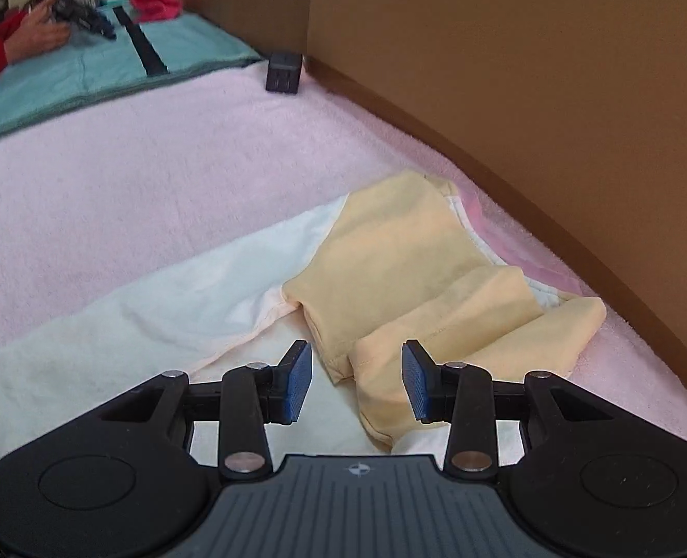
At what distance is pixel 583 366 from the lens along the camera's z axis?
0.705ft

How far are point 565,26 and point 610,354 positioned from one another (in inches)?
9.19

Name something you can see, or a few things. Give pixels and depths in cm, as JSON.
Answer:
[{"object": "pink towel", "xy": [116, 170], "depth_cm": 28.8}, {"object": "teal cloth", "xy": [90, 72], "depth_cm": 44.9}, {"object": "small black cube", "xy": [284, 72], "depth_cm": 40.6}, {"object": "sleeve cuffs", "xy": [432, 294], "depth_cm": 23.1}]

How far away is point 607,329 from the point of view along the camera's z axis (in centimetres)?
23.7

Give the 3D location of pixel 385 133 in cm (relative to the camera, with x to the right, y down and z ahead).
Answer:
(4.3, -14.8, 37.1)

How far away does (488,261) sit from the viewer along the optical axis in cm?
26.2

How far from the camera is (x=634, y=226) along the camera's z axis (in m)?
0.21

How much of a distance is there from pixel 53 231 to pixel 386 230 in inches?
9.96

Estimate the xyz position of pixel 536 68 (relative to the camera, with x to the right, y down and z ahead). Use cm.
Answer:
(13.9, -15.3, 22.5)

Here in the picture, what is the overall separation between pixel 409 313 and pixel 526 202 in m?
0.16

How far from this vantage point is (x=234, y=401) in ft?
0.27

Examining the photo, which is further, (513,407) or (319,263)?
(319,263)

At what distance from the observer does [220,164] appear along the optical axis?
30.8cm

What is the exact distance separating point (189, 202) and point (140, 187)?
0.05 metres

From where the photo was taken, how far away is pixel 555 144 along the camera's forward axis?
24.2cm

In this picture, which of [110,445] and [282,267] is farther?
[282,267]

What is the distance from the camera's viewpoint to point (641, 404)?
7.76 inches

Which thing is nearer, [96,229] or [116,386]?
[116,386]
